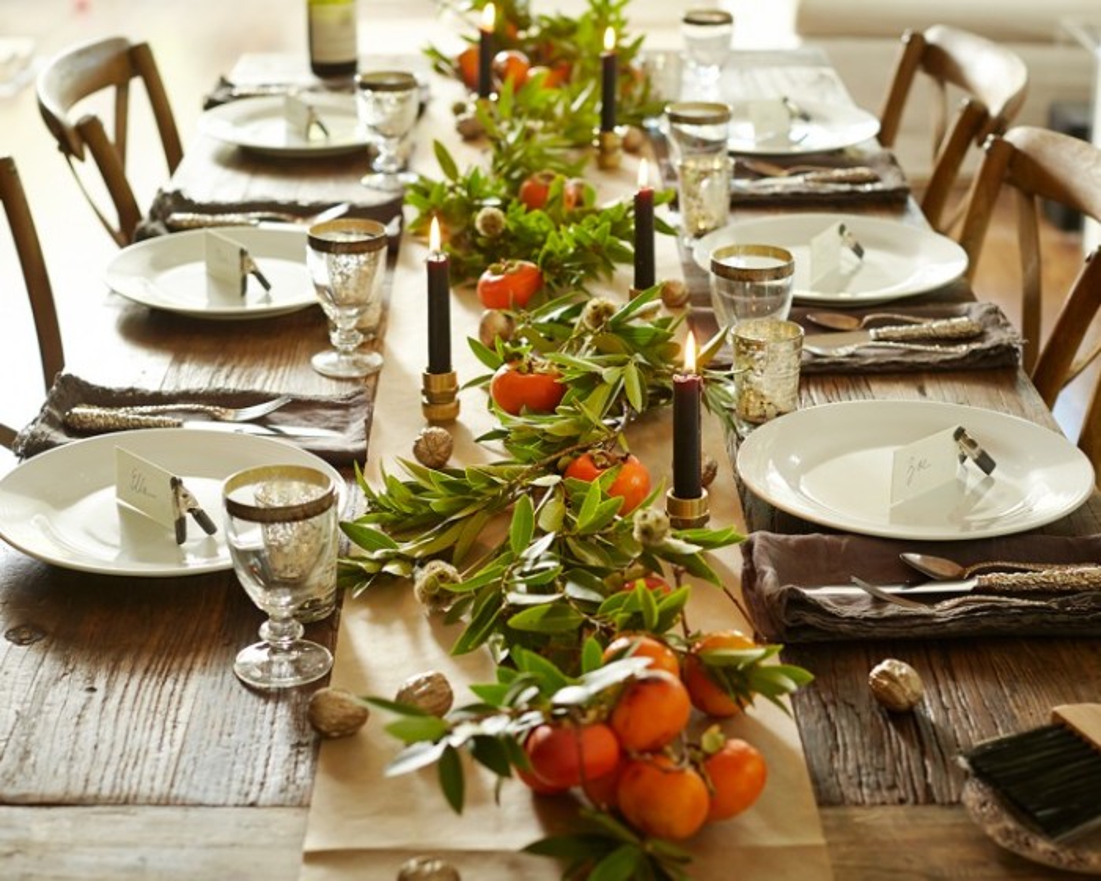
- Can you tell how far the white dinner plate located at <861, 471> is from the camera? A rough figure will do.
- The camera sees the white dinner plate located at <861, 471> at a depth of 1.9 m.
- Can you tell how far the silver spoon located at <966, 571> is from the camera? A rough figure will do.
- The camera sees the silver spoon located at <966, 571> at a depth of 1.8 m.
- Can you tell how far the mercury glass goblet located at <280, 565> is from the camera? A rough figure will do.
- The camera sees the mercury glass goblet located at <280, 565> at a depth of 1.7 m.
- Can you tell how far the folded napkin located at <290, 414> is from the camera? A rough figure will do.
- The camera sees the folded napkin located at <290, 414> at a depth of 2.1 m.
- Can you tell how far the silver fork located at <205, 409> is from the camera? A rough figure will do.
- The camera sees the silver fork located at <205, 409> at a depth of 2.1 m.
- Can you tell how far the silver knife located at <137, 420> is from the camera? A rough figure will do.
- The camera sees the silver knife located at <137, 420> at a depth of 2.0 m.
